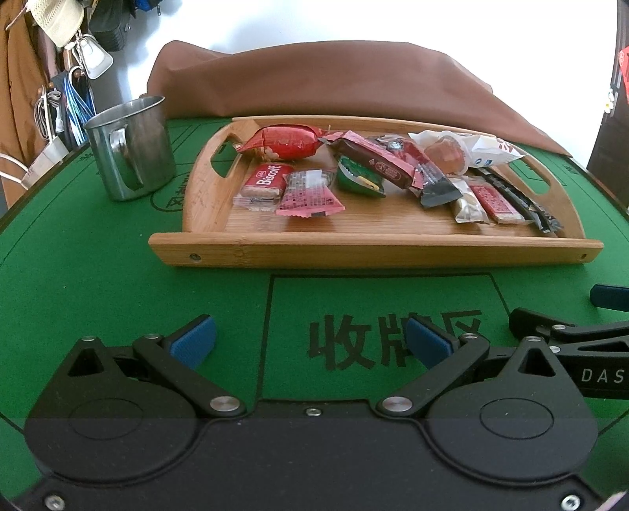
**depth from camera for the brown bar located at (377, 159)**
227 millimeters.

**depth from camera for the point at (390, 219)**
218 millimeters.

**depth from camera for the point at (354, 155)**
234 millimeters.

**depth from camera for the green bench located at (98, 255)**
200 millimeters.

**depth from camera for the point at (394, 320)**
163 millimeters.

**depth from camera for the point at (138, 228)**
226 millimeters.

